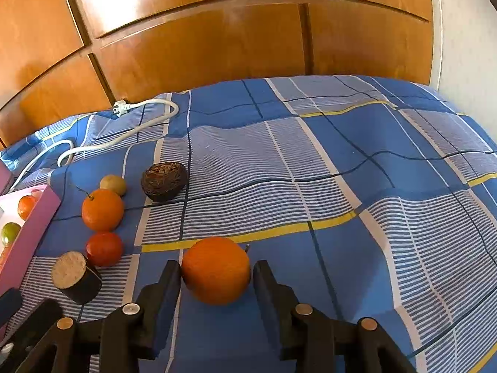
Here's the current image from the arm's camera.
how wide is the orange at <216, 266>, more than 7 centimeters?
A) Yes
B) No
B)

What would you say the width of the dark round fruit at <163, 180> is? Report lengths in centimetres. A rough figure will do.
4 centimeters.

What's the z-distance of the orange at <216, 266> from the camera?
A) 23 centimeters
B) 11 centimeters
B)

